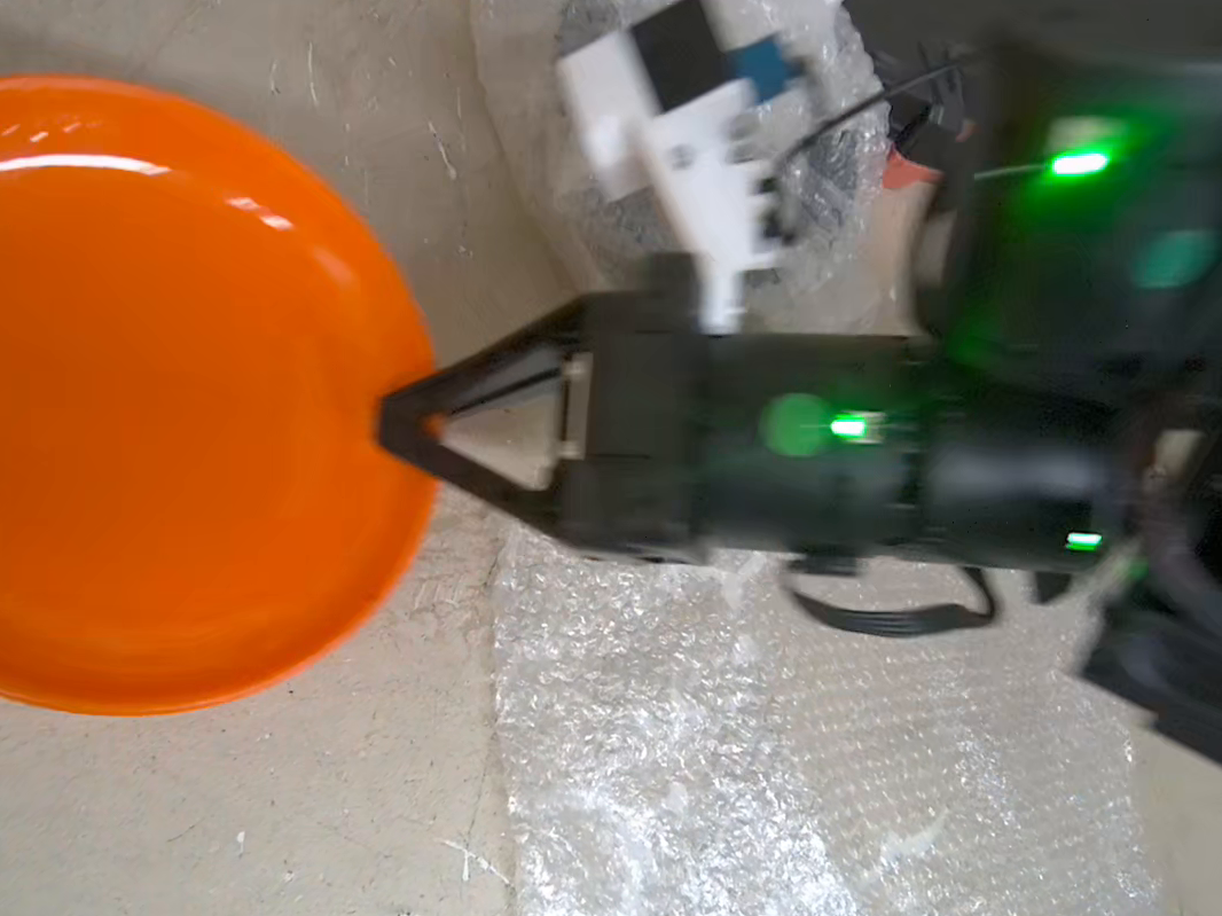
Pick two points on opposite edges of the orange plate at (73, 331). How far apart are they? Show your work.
Actual size ≈ 18.2 cm
Edges: (79, 79), (79, 711)
Size in pixels = 711 - 79 = 632 px
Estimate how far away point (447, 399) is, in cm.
22.9
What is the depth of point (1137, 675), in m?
0.169
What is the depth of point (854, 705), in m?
0.389
